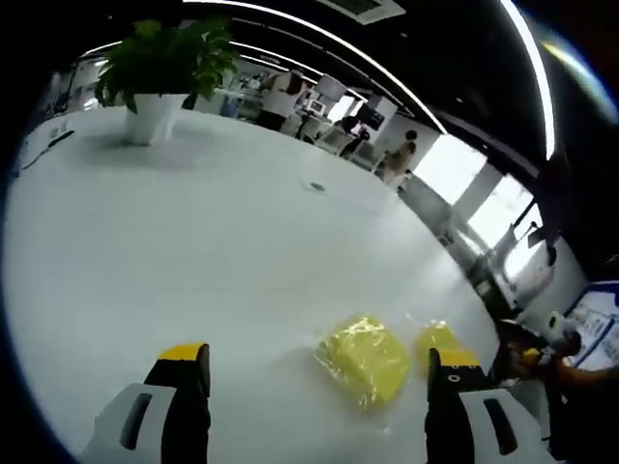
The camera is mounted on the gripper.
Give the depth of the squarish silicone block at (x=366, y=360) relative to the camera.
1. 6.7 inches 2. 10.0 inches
1
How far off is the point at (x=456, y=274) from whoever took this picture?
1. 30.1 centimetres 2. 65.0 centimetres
2
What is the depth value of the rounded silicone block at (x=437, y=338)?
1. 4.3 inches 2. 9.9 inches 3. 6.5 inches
2
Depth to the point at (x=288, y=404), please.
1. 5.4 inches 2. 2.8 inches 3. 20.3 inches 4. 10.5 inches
1
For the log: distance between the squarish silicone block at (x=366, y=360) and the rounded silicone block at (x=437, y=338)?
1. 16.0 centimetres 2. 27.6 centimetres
1
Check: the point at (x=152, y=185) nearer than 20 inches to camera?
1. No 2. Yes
2
